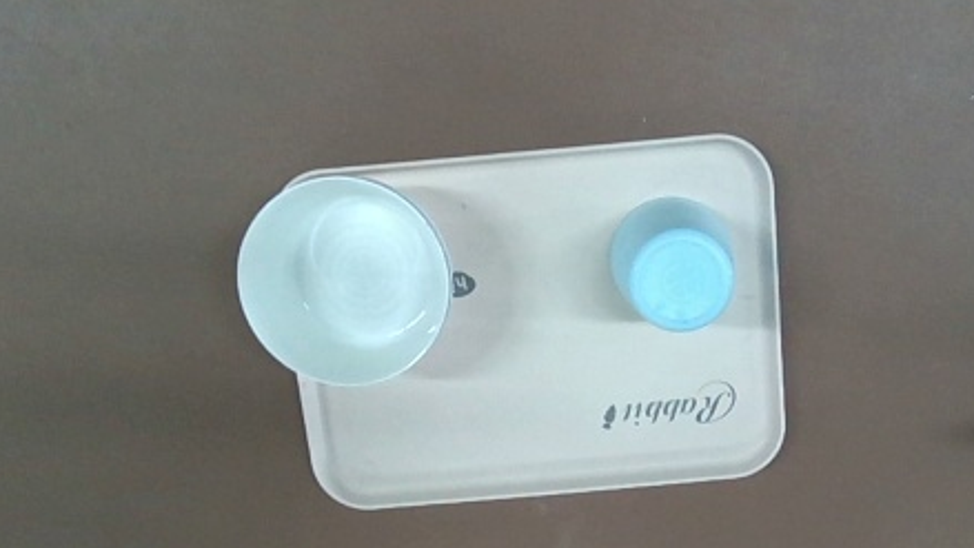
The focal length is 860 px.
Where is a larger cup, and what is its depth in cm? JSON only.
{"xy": [345, 267], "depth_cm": 52.0}
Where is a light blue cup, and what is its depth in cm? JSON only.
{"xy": [671, 249], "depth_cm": 44.7}
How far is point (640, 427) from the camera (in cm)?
55.8
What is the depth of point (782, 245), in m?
0.538
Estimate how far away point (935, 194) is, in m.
0.532
